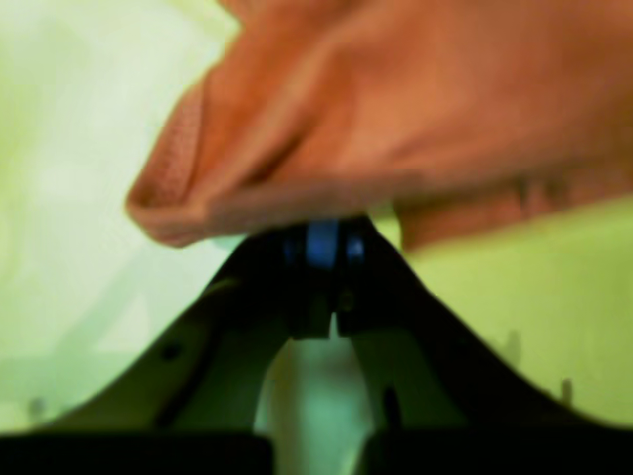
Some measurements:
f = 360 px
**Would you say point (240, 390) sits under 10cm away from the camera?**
Yep

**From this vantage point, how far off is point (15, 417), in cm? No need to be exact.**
It's roughly 12cm from the lens.

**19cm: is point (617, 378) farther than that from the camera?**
Nope

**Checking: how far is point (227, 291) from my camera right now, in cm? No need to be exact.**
It's 8cm away.

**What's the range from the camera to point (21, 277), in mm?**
118mm or so.

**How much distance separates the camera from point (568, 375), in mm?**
About 129mm from the camera.

